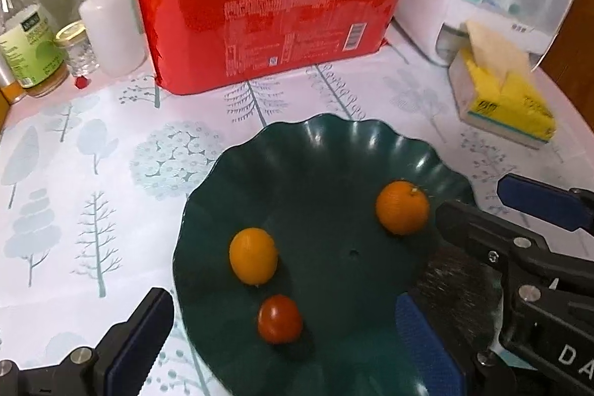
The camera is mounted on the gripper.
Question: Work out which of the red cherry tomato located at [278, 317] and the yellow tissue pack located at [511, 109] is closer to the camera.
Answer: the red cherry tomato

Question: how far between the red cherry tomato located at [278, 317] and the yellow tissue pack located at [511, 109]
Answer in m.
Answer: 0.326 meters

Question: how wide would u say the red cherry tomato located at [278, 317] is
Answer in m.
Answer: 0.026 meters

